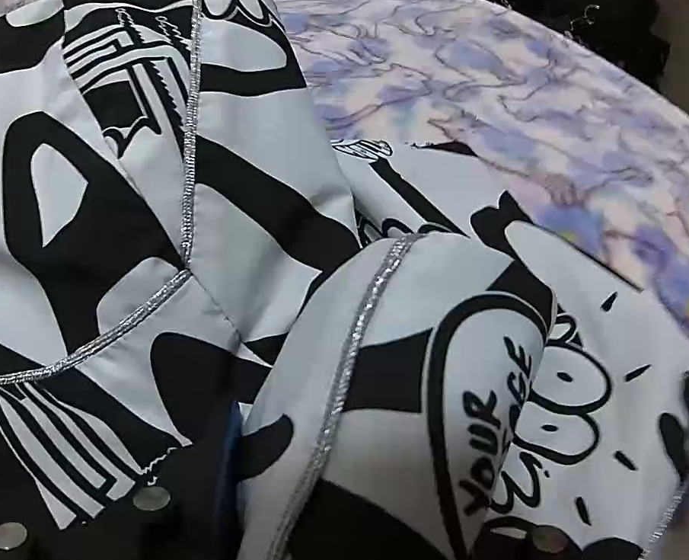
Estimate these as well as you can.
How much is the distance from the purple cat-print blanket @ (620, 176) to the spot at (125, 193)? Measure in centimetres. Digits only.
28.2
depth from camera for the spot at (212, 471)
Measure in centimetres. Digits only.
7.5
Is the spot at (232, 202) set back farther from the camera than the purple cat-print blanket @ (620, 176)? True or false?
False.
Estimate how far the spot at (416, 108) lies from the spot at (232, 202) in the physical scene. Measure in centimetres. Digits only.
21.0
